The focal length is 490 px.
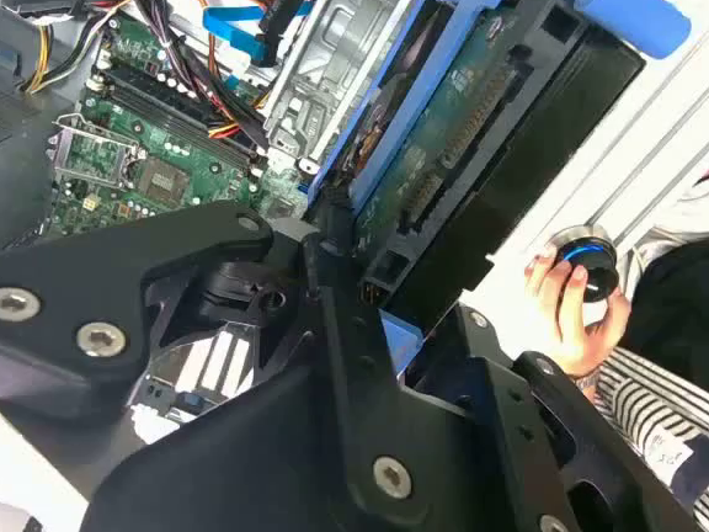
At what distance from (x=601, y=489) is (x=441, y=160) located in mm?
71

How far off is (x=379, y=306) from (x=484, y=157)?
0.04 metres

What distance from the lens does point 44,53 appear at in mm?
376

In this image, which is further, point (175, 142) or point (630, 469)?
point (175, 142)

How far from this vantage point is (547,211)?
48.7 cm

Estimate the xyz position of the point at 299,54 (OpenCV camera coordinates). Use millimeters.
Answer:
(-31, -119, 274)

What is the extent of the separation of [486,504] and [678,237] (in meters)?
0.79

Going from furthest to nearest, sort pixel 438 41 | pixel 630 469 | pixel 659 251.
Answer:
pixel 659 251, pixel 438 41, pixel 630 469

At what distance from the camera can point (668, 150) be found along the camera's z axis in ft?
1.49

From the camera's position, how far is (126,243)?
82 mm

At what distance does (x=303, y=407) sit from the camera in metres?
0.07

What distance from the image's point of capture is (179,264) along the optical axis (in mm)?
86

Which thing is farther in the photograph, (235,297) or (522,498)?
(235,297)

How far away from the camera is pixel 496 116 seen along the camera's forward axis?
0.317 feet

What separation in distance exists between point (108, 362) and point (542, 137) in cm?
8.6

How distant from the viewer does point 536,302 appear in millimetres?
486

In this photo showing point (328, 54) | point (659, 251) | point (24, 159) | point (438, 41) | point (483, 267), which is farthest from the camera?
point (659, 251)

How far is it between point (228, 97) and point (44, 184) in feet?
0.72

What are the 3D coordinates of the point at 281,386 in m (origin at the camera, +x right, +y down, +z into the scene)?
(-0.012, 0.019, 0.077)

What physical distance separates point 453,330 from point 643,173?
44.2 centimetres

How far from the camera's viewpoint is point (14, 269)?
0.07 meters

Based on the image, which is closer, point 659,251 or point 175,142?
point 175,142

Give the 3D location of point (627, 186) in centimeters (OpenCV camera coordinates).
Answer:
(26.3, -7.7, 47.3)
